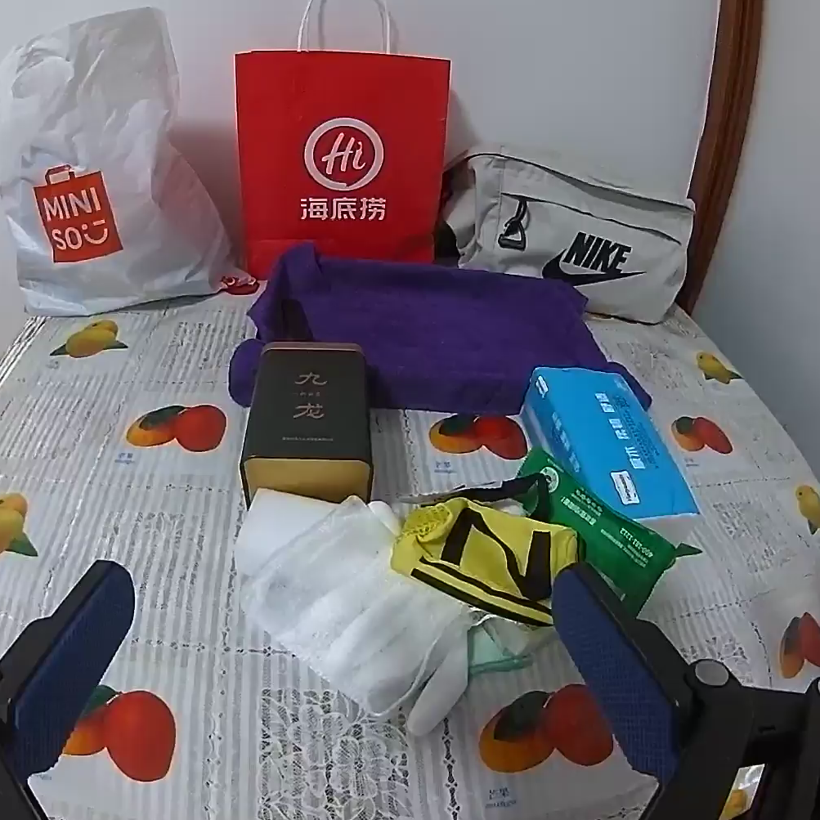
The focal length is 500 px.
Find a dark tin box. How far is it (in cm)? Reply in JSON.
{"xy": [308, 419], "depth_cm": 31.5}
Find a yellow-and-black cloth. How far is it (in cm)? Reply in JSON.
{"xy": [488, 550], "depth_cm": 26.9}
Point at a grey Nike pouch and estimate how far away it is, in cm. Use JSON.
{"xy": [582, 239], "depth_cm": 52.2}
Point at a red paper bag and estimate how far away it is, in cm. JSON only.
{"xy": [345, 158], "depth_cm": 49.0}
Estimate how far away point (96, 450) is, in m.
0.370
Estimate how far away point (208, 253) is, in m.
0.524
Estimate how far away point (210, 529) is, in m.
0.326
